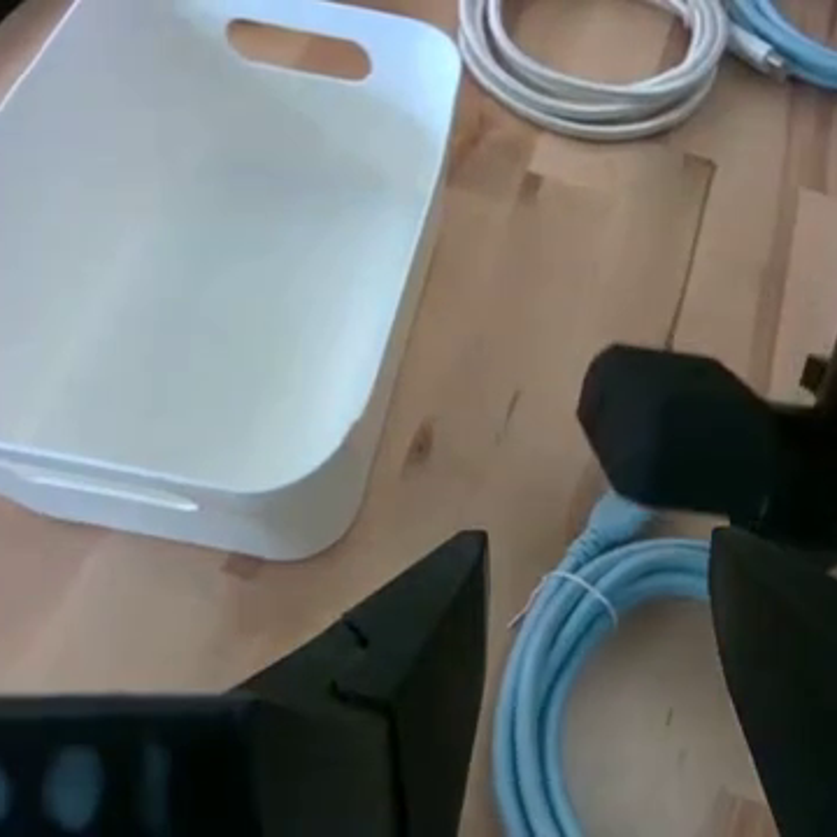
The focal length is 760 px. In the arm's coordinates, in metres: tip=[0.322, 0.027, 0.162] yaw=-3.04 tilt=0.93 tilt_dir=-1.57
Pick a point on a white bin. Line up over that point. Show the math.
White bin: pixel (119, 328)
Going straight down, the gripper lands at: (508, 741)
Gap right in the picture: about -0.157 m
Gap up in the picture: about 0.151 m
Picture right, in the arm's axes = (cos(yaw), sin(yaw)) = (cos(-3.04), sin(-3.04)) = (-0.995, -0.101)
Picture up, in the arm's axes = (-sin(yaw), cos(yaw)) = (0.101, -0.995)
Move = gap right * picture right + gap up * picture up = -0.157 * (-0.995, -0.101) + 0.151 * (0.101, -0.995) = (0.171, -0.134) m
New position = tip + move = (0.322, 0.027) + (0.171, -0.134) = (0.493, -0.107) m
Distance to move = sqrt(0.171^2 + (-0.134)^2) = 0.217 m
Lined up before the move (within 0.02 m)? 0.217 >= 0.02, so no
